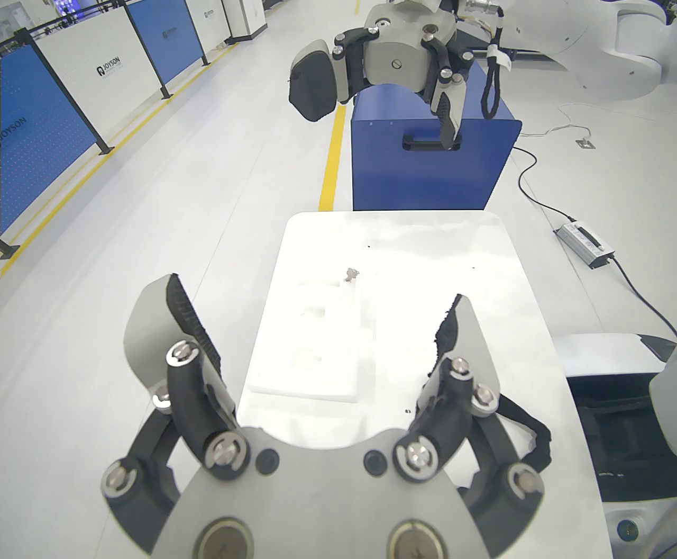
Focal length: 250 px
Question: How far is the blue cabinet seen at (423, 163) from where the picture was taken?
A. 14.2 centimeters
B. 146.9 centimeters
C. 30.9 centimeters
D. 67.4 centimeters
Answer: D

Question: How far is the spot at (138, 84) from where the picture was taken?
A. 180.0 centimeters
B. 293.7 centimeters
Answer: B

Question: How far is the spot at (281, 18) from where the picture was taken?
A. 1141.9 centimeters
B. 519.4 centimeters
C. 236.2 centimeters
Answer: B

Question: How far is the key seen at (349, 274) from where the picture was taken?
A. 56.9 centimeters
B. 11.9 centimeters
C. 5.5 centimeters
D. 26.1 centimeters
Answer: A

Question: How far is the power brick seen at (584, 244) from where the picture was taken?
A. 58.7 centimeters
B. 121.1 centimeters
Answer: B

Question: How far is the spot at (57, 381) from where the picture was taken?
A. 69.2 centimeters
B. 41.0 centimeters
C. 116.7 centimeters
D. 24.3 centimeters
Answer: C

